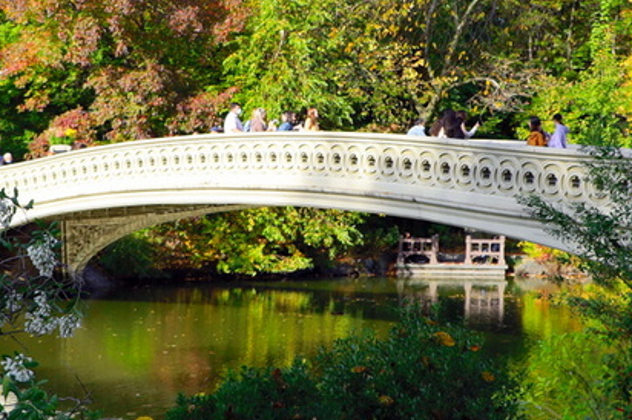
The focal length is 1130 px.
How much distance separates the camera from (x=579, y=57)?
2322cm

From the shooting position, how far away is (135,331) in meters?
17.5

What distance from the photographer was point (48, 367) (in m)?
15.0

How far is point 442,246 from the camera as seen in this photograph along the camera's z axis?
26.8 meters

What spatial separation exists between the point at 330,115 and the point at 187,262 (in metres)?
4.84

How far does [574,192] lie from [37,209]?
9872mm

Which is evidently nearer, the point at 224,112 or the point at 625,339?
the point at 625,339

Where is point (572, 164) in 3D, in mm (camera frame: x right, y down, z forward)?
(2484, -438, 10921)

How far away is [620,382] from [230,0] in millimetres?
15825

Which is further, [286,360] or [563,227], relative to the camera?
[286,360]

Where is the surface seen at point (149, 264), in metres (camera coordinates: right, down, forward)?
(-3.44, 1.12, 23.26)

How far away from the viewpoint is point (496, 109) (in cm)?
2285

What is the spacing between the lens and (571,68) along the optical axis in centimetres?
2310

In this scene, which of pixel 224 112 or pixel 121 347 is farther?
pixel 224 112

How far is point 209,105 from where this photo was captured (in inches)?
832

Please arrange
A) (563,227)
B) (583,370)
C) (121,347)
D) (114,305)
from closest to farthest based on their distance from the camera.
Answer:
(563,227) < (583,370) < (121,347) < (114,305)

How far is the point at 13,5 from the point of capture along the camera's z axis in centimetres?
2093

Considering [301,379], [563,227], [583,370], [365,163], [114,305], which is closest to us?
[301,379]

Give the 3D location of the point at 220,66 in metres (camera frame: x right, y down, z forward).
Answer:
(-1.93, -2.89, 22.67)

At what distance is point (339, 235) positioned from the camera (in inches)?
858

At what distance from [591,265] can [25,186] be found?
13382mm

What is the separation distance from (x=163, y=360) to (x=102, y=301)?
6433mm

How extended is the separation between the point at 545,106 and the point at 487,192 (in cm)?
1031
